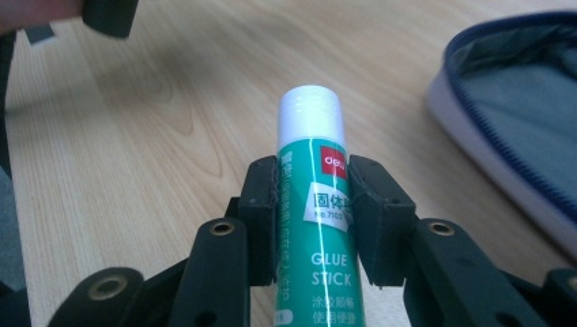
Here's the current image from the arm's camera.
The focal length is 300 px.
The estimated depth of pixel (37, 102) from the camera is 8 inches.
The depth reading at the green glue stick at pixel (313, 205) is 3 inches.
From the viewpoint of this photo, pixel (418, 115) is 7 inches away.
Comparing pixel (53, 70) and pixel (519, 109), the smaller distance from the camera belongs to pixel (519, 109).
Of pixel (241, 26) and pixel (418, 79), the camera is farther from pixel (241, 26).
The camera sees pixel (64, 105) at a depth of 8 inches.
